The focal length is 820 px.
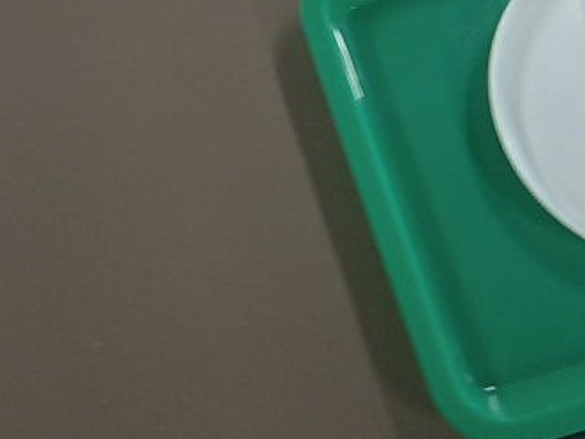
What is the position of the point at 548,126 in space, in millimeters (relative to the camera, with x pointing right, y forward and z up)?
(135, 433, 49)

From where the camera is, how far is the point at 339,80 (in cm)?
42.2

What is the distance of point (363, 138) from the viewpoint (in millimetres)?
421

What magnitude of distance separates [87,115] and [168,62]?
5.3 cm

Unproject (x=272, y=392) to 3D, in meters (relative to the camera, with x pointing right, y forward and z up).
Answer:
(-0.010, 0.423, -0.087)

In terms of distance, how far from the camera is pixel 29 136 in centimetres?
43.8

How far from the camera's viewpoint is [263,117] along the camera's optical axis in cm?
44.0

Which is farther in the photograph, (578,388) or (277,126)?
(277,126)

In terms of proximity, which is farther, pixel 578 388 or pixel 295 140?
pixel 295 140

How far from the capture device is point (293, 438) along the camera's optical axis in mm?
421

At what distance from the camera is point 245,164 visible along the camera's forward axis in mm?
437

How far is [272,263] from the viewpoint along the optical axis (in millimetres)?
431

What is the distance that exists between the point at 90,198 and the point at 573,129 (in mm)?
258

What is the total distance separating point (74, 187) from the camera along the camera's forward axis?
434 mm

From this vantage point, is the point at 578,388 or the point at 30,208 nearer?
the point at 578,388

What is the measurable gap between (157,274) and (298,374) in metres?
0.089

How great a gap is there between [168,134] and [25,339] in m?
0.129

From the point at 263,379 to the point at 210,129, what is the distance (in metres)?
0.134

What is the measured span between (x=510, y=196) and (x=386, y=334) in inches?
3.81

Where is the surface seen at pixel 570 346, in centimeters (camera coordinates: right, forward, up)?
(14.0, 42.5, -6.3)

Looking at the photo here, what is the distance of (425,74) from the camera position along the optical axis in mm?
441
